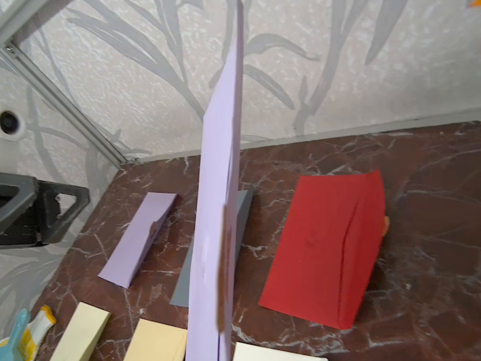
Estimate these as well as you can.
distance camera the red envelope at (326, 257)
The depth is 38.2 centimetres.
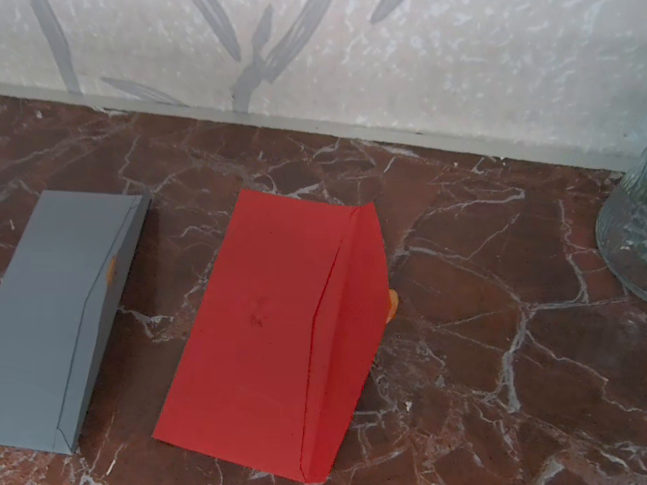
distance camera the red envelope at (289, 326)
The depth is 37.2 centimetres.
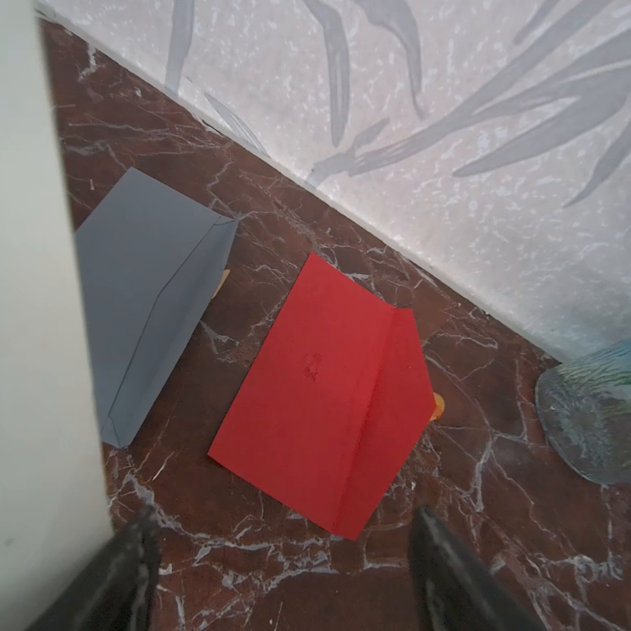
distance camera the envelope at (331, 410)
The depth is 30.8 centimetres.
